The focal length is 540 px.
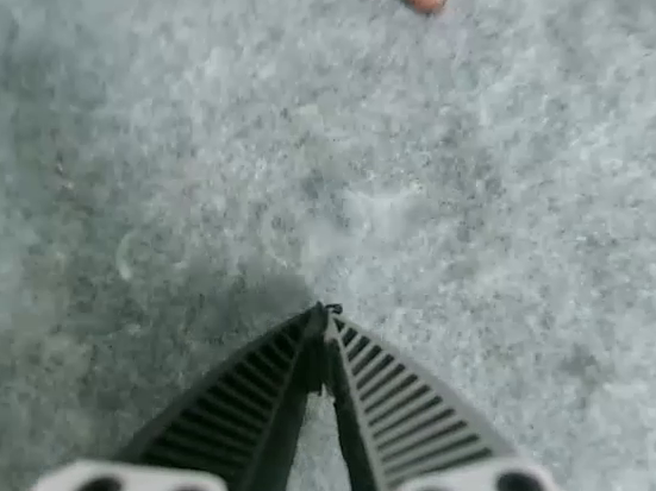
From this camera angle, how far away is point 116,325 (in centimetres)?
13.7

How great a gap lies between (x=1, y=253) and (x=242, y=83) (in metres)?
0.076

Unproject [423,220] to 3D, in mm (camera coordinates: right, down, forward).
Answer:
(23, -6, 131)

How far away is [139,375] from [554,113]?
0.121 m

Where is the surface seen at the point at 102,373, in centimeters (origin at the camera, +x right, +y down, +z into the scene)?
(-5.6, 3.2, 13.6)

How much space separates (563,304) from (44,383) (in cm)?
12.8

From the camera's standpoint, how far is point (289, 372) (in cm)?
10.6

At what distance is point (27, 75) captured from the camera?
0.146 m

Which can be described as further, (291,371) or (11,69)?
(11,69)

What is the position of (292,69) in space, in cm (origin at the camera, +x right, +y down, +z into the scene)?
(-0.9, -4.6, 13.9)

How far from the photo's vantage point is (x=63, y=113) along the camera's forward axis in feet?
0.470

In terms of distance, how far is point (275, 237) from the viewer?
13.4 centimetres

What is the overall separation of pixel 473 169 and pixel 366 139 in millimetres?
28

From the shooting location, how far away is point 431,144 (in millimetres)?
133

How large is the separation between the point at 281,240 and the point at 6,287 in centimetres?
7.1

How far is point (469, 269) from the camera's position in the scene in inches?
5.08

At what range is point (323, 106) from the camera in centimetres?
13.7

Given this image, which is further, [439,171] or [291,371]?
[439,171]

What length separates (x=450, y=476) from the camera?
0.073m

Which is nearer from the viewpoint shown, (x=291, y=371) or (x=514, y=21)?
(x=291, y=371)

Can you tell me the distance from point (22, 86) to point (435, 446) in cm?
13.8
